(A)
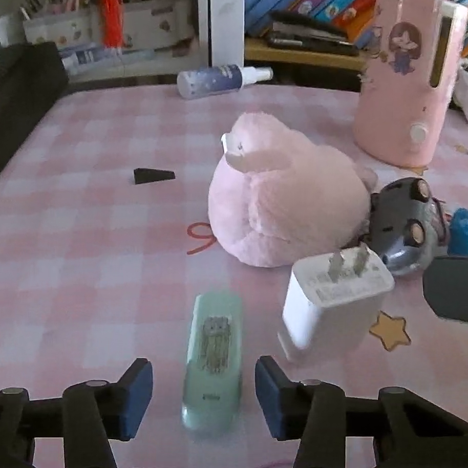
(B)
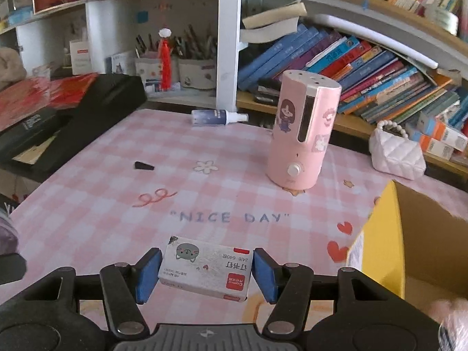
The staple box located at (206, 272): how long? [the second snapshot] Best guess, 0.046 metres.
